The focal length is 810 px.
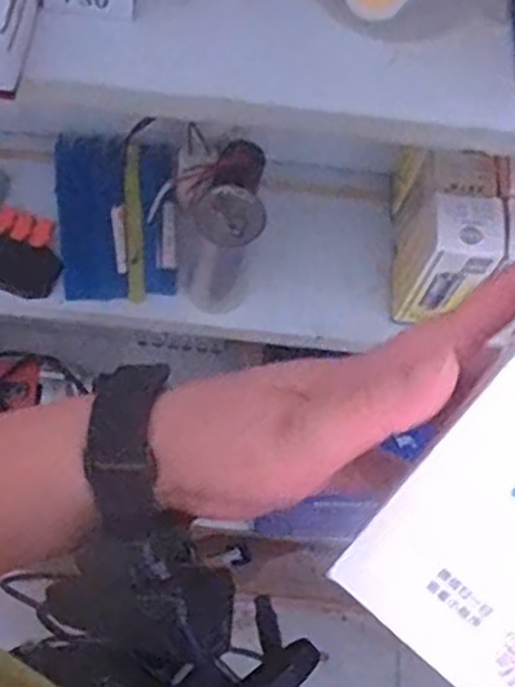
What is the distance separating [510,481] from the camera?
0.780 feet

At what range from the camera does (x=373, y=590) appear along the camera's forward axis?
0.25m

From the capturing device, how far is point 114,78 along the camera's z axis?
0.53m

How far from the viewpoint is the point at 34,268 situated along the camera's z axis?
78.6 cm

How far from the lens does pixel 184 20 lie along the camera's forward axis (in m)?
0.55

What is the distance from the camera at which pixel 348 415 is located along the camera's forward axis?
24.9 cm
